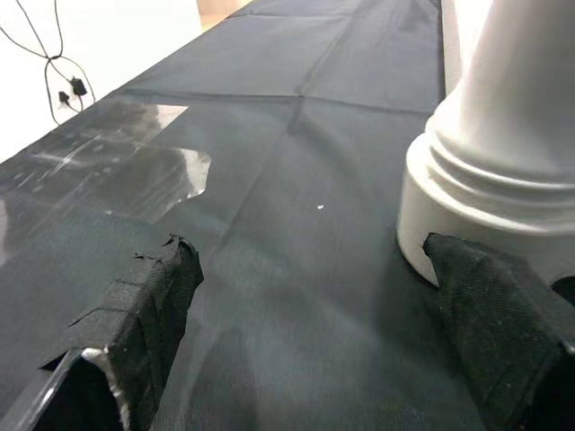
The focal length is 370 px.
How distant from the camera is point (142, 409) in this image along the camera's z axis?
0.230 feet

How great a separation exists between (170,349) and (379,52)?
1.063ft

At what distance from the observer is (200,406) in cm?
11.8

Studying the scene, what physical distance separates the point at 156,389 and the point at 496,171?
0.10 meters

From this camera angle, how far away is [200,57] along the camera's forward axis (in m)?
0.35

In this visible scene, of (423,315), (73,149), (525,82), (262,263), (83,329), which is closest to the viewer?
(83,329)

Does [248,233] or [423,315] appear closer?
[423,315]

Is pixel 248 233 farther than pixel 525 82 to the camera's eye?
Yes

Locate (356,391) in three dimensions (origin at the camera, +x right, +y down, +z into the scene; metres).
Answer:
(0.020, 0.054, 0.116)

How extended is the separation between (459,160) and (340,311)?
6.8 centimetres

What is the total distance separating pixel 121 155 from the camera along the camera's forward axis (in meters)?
0.24

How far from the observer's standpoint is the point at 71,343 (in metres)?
0.06

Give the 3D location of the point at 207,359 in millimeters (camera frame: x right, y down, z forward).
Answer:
(-29, 50, 129)

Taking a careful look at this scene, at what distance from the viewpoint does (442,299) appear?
96mm

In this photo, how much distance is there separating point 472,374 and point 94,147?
0.821 ft

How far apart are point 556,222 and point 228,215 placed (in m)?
0.13

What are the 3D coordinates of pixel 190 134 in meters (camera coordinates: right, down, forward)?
(-0.068, -0.056, 0.250)

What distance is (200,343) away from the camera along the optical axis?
0.13 m

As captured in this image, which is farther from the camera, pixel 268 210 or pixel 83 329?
pixel 268 210

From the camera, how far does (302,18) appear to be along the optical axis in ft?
1.39

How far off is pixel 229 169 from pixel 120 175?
66 millimetres

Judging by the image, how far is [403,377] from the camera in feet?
0.38

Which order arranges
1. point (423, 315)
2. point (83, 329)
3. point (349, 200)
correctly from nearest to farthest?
point (83, 329) < point (423, 315) < point (349, 200)
